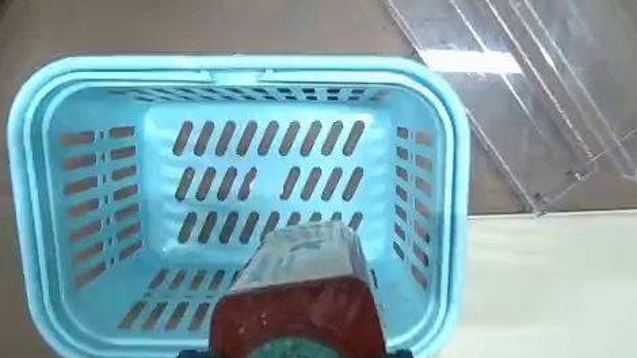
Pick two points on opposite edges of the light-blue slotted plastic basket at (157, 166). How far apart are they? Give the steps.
True size ~ 31.9 cm
Opposite edges: (16, 214), (465, 214)
Apparent size = 465 - 16 = 449 px
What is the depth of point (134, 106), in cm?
50.0
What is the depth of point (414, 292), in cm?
44.3
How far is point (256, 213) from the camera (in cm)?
55.3
